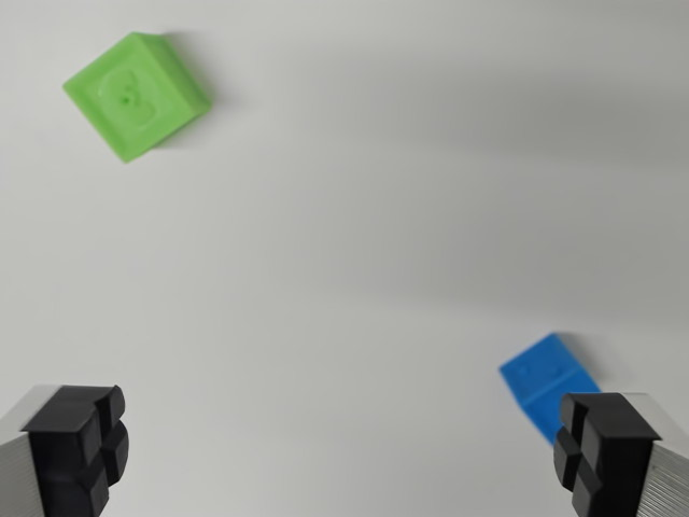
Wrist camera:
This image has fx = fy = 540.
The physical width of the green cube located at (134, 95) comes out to 2.8 inches.
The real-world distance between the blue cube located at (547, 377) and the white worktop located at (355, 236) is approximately 6.9 inches.
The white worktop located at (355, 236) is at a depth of 15.9 inches.
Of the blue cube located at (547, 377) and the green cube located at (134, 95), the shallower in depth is the green cube.
